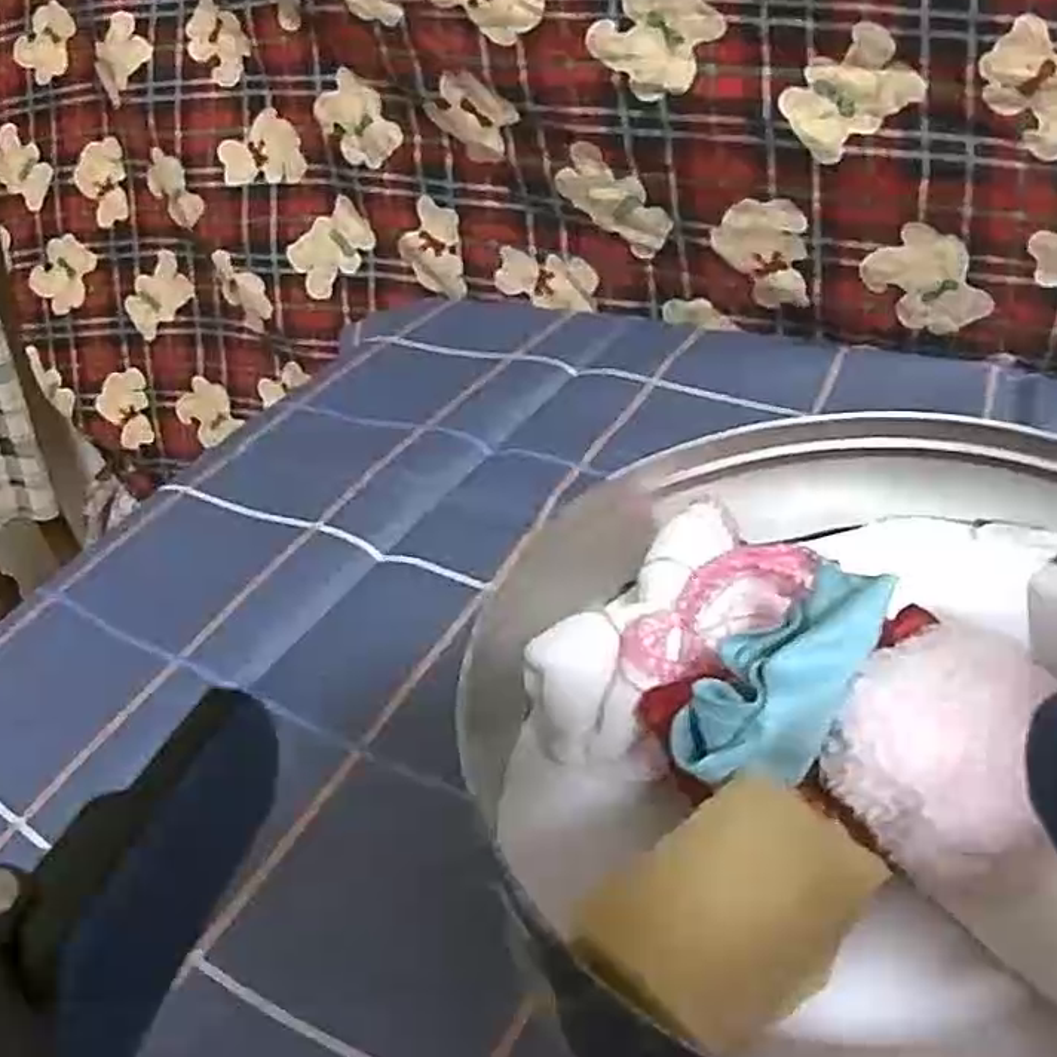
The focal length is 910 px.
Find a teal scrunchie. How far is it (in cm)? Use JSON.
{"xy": [793, 685], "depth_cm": 19.8}
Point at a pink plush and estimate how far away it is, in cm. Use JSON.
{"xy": [936, 759], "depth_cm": 19.2}
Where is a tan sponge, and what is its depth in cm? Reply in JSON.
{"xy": [728, 906], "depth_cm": 16.1}
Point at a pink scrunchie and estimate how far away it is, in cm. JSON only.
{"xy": [728, 603], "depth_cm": 26.9}
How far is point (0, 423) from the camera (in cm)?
72.0
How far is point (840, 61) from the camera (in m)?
0.440
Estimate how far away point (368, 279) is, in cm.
65.4
